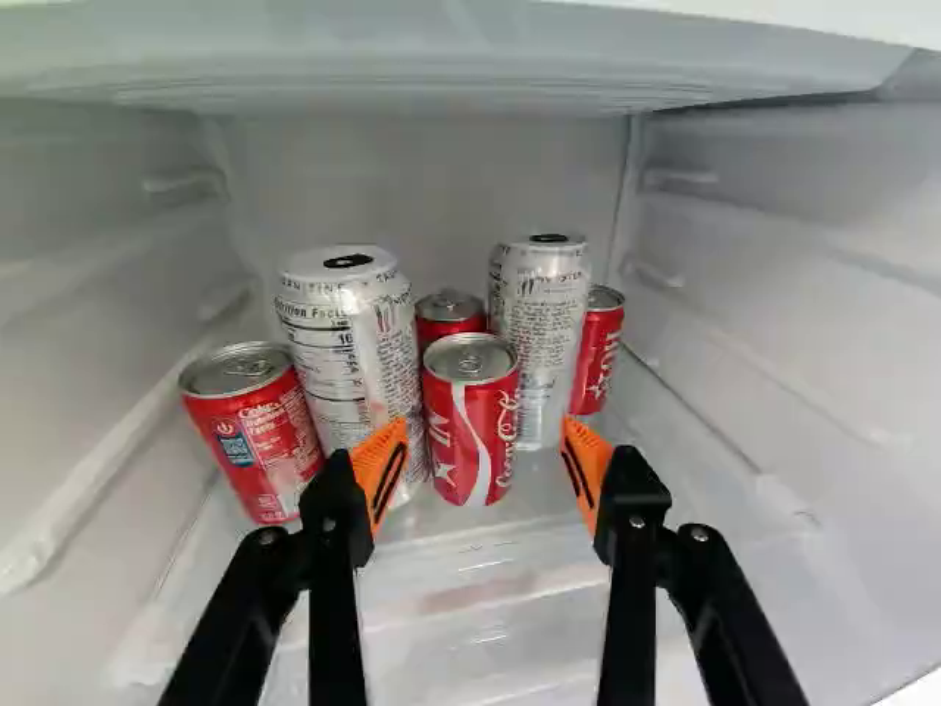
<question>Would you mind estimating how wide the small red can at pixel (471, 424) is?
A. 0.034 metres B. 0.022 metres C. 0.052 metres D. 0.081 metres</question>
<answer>C</answer>
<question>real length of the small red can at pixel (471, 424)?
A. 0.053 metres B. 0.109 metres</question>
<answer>B</answer>
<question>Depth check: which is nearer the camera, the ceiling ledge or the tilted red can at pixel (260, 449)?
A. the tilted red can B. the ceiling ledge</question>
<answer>B</answer>
